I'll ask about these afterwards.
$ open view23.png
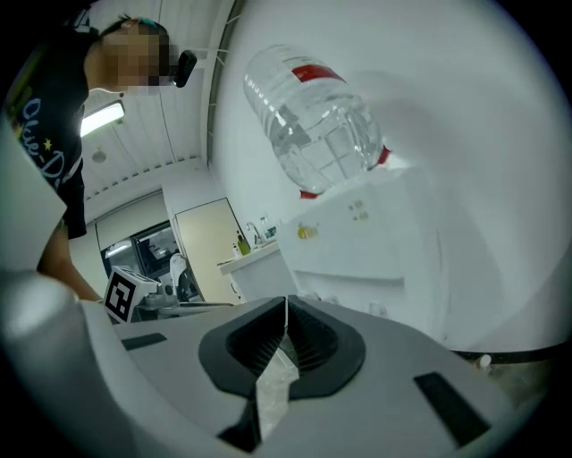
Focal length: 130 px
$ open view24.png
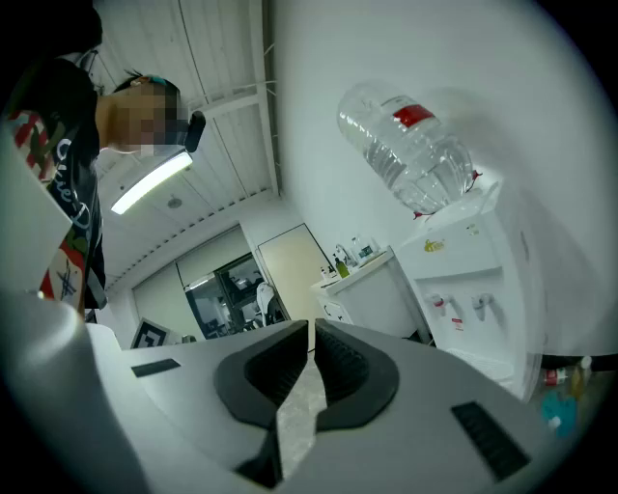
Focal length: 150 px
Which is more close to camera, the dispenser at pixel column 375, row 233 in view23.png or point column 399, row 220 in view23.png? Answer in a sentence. Point column 399, row 220 in view23.png is closer to the camera.
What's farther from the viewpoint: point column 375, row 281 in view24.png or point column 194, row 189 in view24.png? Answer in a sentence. I'd go with point column 194, row 189 in view24.png.
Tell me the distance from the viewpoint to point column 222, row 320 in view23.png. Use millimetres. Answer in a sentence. The depth is 63 millimeters.
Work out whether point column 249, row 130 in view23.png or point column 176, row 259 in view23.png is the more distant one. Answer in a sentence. I'd go with point column 176, row 259 in view23.png.
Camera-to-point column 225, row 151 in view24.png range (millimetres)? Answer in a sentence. Its depth is about 1671 millimeters.
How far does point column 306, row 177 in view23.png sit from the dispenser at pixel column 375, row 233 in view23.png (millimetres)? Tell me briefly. Just about 198 millimeters.
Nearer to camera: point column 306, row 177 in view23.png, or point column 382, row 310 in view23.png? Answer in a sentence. It looks like point column 382, row 310 in view23.png is nearer.
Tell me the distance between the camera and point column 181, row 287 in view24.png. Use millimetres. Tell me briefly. 2498 millimeters from the camera.
